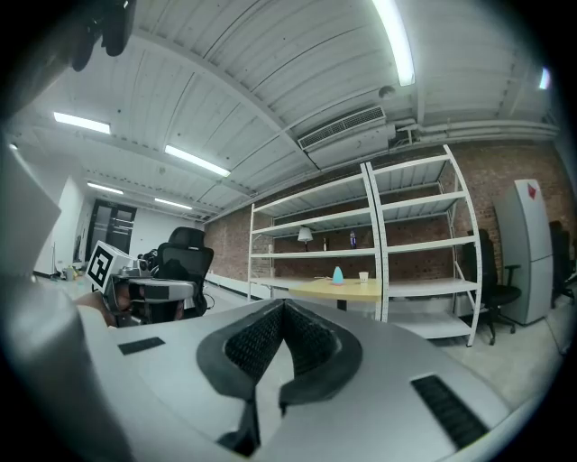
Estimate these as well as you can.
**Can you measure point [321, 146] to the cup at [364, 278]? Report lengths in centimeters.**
192.4 cm

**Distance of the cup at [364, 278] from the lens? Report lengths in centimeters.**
90.1 cm

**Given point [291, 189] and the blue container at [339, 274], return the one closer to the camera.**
the blue container at [339, 274]

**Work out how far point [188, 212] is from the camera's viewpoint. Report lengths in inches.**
186.7 in

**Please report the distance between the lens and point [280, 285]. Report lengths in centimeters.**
180.4 cm

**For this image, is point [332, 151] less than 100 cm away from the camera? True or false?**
false

